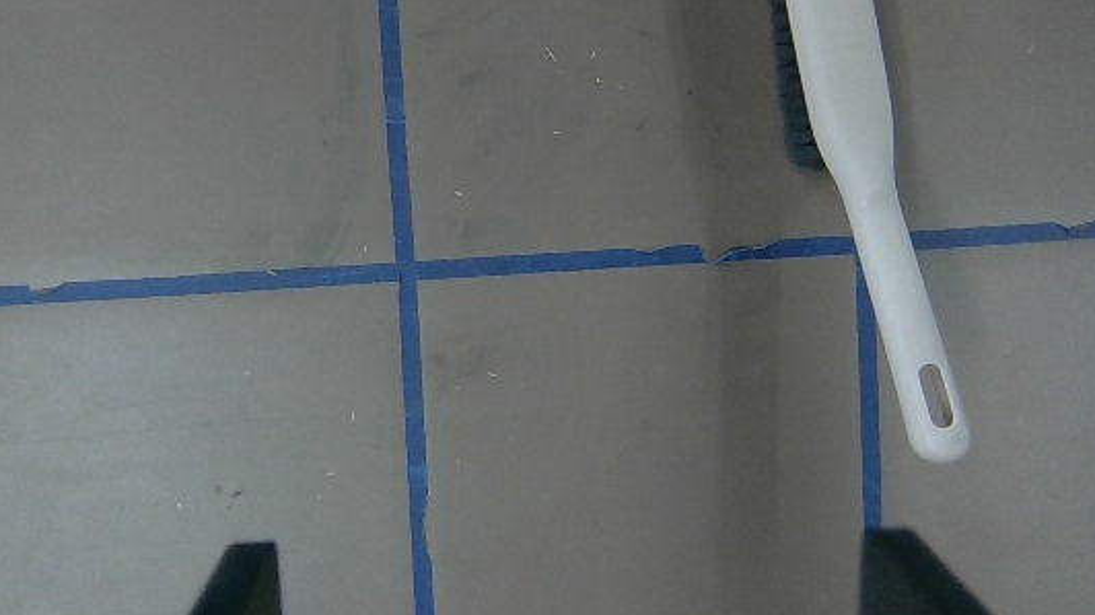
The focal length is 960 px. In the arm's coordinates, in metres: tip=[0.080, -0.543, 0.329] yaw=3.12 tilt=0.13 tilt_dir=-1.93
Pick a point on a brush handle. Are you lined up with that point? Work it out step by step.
Brush handle: pixel (910, 334)
Going straight down, the gripper lands at: (494, 338)
Offset right in the image ~ 0.180 m
Offset up in the image ~ 0.007 m
Image right, in the arm's axes = (cos(yaw), sin(yaw)) = (cos(3.12), sin(3.12)) = (-1.000, 0.022)
Image up, in the arm's axes = (-sin(yaw), cos(yaw)) = (-0.022, -1.000)
Move = offset right * image right + offset up * image up = 0.180 * (-1.000, 0.022) + 0.007 * (-0.022, -1.000) = (-0.180, -0.003) m
New position = tip + move = (0.080, -0.543) + (-0.180, -0.003) = (-0.100, -0.546) m
Distance to move = sqrt((-0.180)**2 + (-0.003)**2) = 0.180 m
Lined up (within 0.02 m)? 0.180 >= 0.02, so no
